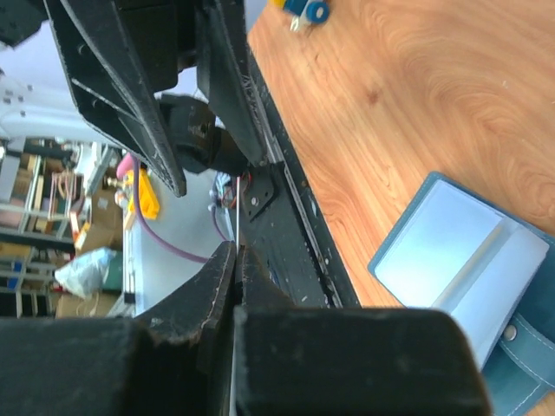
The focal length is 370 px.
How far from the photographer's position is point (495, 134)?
28.6cm

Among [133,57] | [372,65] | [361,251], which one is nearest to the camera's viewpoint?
[133,57]

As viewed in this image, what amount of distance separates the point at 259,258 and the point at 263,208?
2.64 inches

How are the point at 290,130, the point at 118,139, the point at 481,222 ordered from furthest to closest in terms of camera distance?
the point at 290,130, the point at 481,222, the point at 118,139

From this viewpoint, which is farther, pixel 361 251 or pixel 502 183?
pixel 361 251

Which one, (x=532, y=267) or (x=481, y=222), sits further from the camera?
(x=481, y=222)

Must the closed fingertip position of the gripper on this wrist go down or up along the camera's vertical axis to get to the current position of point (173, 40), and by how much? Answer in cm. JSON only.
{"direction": "up", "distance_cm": 10.7}

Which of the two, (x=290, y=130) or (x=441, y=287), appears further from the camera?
(x=290, y=130)

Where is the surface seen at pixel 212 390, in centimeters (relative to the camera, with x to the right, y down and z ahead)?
(-1.4, 3.9, 7.8)

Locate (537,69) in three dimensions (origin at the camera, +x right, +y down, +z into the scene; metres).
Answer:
(0.184, -0.098, 0.274)

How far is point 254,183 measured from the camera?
52.0 centimetres

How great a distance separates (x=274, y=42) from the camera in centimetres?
57.5

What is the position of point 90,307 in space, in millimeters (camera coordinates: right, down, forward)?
(-1597, 848, 3066)

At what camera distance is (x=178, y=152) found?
1.477 feet

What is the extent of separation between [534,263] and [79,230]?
372.1cm

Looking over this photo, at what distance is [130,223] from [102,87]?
834 millimetres

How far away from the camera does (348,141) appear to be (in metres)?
0.41

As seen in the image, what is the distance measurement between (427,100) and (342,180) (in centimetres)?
11.2

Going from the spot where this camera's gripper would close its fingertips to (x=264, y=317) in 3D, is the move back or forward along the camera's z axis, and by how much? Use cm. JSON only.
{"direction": "back", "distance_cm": 11.4}

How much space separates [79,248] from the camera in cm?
314.9

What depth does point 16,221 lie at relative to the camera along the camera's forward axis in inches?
164.92

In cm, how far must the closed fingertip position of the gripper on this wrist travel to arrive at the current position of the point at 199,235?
50.0

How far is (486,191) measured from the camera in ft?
0.93

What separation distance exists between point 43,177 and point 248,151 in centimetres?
494.3

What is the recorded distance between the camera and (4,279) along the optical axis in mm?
4237

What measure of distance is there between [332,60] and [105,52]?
0.36 m

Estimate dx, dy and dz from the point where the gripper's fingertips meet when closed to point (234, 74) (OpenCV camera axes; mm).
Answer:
(-5, -81, 28)
